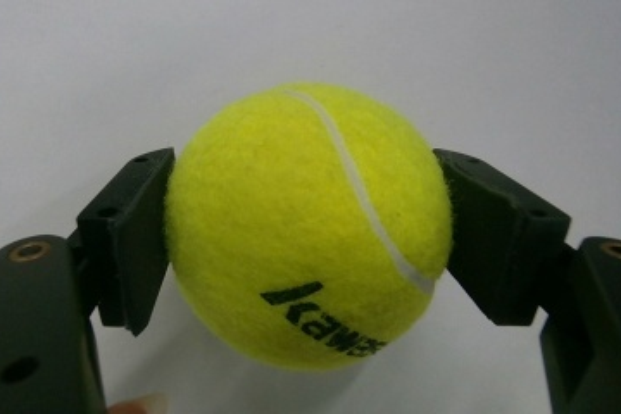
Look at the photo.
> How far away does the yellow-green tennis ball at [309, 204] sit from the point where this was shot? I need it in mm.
72 millimeters
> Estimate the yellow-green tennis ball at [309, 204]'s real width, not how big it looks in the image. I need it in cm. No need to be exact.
7 centimeters
